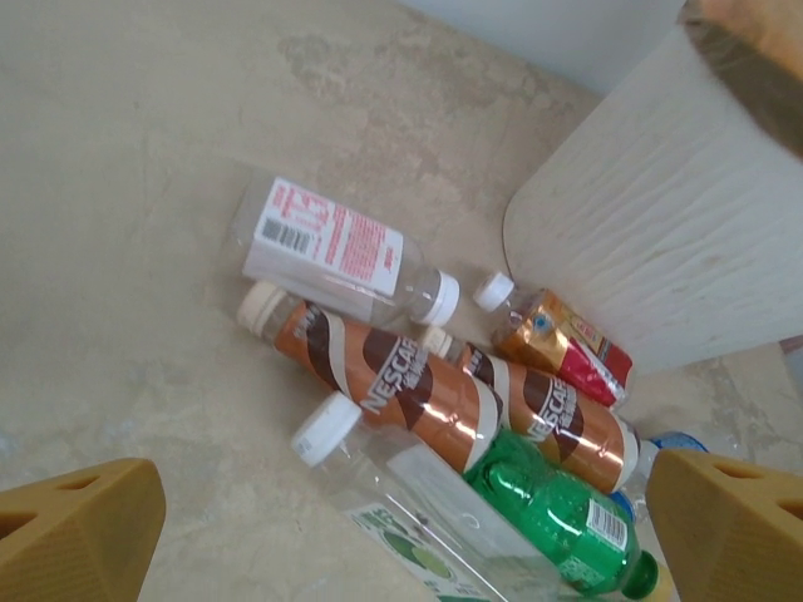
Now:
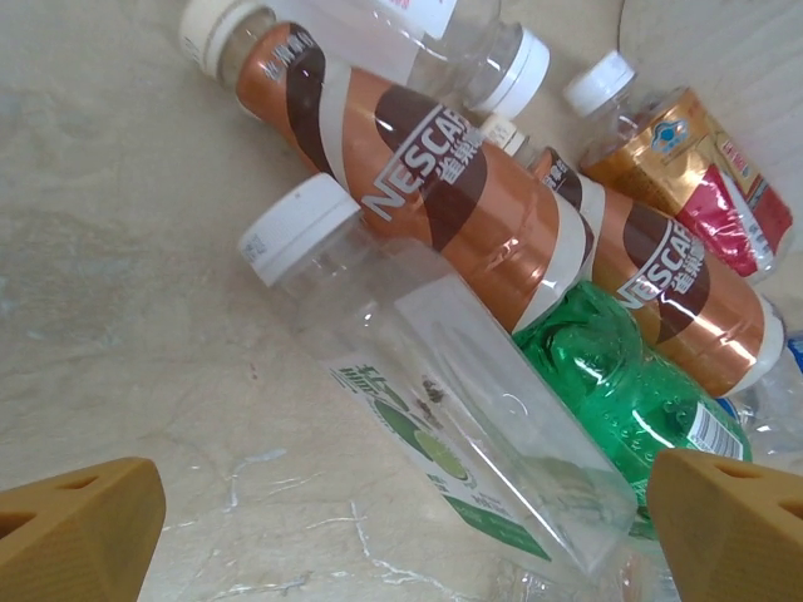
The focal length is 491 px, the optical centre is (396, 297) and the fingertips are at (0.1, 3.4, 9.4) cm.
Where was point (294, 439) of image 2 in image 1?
[330, 571]
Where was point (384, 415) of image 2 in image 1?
[390, 542]
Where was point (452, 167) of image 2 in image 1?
[412, 378]
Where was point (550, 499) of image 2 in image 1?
[510, 585]
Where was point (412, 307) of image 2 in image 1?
[400, 468]
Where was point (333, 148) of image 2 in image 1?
[339, 374]
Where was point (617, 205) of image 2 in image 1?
[517, 373]
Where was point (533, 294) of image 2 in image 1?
[472, 445]
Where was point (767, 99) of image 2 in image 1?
[595, 292]
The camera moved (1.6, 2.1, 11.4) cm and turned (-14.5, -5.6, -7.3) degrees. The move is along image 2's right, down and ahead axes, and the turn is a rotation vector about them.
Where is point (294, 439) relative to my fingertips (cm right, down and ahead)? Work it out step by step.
In image 1: (330, 571)
Lens distortion: small
Without the rotation = (330, 571) rotated by (14.5, 5.6, 7.3) degrees = (359, 418)
Shift in x = 359 − 294 = 65 px
Pixels from centre = 359 − 396 = -37 px
Depth = (focal length × move right − pixels from centre × move ahead) / shift = (491 × 1.6 − (-37) × 11.4) / 65 = (785.6 − (-421.8)) / 65 = 1207.4 / 65 = 18.6 cm
Right of the camera = (x − centre x) × depth / focal length = (294 − 396) × 18.6 / 491 = -3.9 cm
Down from the camera = (y − centre y) × depth / focal length = (439 − 297) × 18.6 / 491 = 5.4 cm
From the fingertips = (right, down, depth) − fingertips = (-3.9, 5.4, 18.6) − (0.1, 3.4, 9.4) = (-4.0, 2.0, 9.2) cm
If I closed now, would that point be between the fingertips? no
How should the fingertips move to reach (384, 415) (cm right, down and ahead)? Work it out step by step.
In image 1: (390, 542)
Lens distortion: small
Without the rotation = (390, 542) rotated by (14.5, 5.6, 7.3) degrees = (416, 402)
Shift in x = 416 − 384 = 32 px
Pixels from centre = 416 − 396 = 20 px
Depth = (focal length × move right − pixels from centre × move ahead) / shift = (491 × 1.6 − 20 × 11.4) / 32 = (785.6 − 228) / 32 = 557.6 / 32 = 17.4 cm
Right of the camera = (x − centre x) × depth / focal length = (384 − 396) × 17.4 / 491 = -0.4 cm
Down from the camera = (y − centre y) × depth / focal length = (415 − 297) × 17.4 / 491 = 4.2 cm
From the fingertips = (right, down, depth) − fingertips = (-0.4, 4.2, 17.4) − (0.1, 3.4, 9.4) = (-0.5, 0.8, 8.0) cm
If I closed now, would that point be between the fingertips? no
